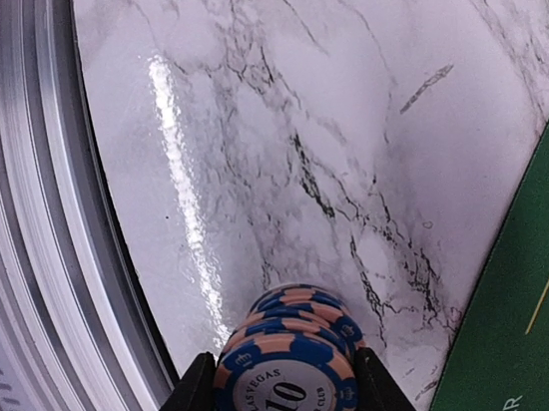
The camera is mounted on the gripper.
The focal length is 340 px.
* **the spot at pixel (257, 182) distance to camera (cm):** 12
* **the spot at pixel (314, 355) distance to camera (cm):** 8
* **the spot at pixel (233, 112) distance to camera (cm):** 11
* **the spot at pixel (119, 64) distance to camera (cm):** 11
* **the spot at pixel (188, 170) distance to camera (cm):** 12
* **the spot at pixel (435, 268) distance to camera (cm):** 12
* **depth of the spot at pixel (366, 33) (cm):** 11
